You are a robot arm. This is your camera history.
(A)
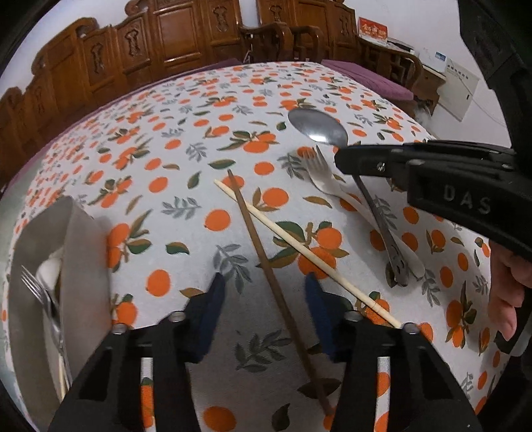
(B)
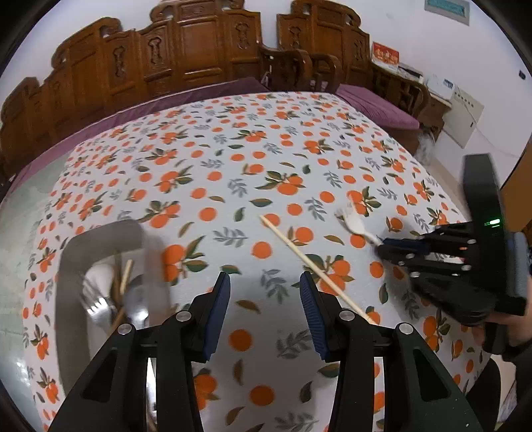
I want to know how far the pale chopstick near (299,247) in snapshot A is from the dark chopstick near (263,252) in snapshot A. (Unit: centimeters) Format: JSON {"answer_cm": 2.6}
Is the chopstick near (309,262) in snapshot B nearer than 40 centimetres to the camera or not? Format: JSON {"answer": true}
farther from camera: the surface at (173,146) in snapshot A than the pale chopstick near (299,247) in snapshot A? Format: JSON {"answer": true}
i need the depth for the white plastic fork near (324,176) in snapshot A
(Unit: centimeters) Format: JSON {"answer_cm": 18.4}
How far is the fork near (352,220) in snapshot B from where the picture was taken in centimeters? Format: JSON {"answer_cm": 24.5}
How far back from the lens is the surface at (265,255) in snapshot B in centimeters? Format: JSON {"answer_cm": 21.4}
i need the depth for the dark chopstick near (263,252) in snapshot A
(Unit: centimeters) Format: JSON {"answer_cm": 14.5}
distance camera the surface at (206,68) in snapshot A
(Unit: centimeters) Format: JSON {"answer_cm": 76.5}
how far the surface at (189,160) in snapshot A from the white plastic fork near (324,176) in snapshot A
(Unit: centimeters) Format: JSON {"answer_cm": 14.0}
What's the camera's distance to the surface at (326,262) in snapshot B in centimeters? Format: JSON {"answer_cm": 21.1}
